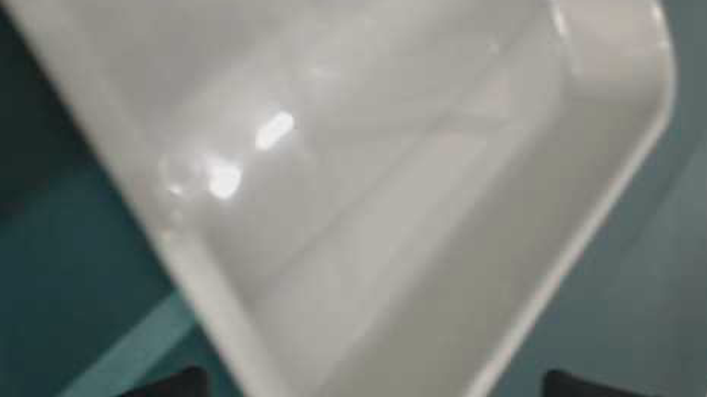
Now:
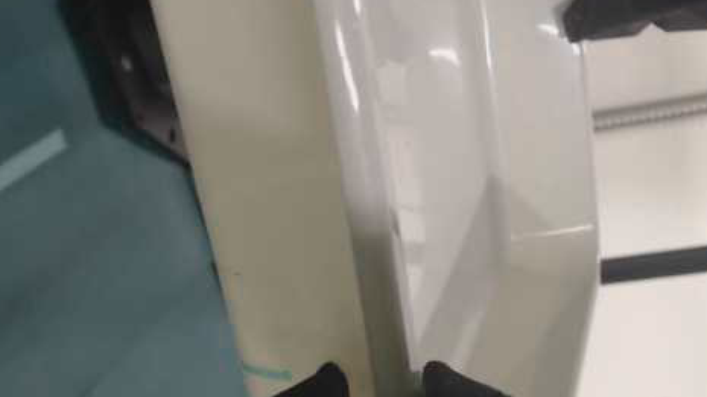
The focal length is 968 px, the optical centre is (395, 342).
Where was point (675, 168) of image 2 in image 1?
out of view
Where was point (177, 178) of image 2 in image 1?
out of view
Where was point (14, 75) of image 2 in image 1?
out of view
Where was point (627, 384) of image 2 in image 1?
out of view
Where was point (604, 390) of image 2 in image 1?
out of view
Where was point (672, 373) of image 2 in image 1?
out of view
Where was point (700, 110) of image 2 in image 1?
out of view
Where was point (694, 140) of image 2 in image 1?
out of view
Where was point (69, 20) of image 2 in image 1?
out of view
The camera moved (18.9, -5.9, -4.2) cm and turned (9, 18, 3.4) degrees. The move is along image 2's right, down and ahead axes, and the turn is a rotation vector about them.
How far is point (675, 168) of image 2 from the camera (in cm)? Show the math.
Match in image 1: out of view, so can't triangulate
Depth ≈ 118.1 cm
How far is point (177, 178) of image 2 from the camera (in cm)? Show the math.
Match in image 1: out of view, so can't triangulate
Depth ≈ 77.5 cm
